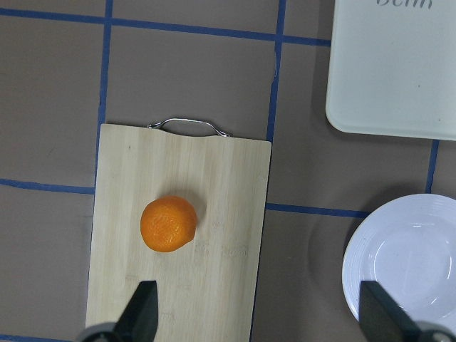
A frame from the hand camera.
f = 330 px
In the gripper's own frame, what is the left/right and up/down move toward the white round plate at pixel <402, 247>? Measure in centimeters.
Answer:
right: 23.8 centimeters, down: 8.9 centimeters
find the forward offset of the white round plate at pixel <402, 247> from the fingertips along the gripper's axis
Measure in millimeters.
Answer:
316 millimeters
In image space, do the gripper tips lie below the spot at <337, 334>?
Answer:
no
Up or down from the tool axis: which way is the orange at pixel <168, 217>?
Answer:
down
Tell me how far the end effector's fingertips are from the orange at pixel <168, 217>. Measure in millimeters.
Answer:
262 millimeters
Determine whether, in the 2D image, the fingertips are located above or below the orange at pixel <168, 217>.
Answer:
below
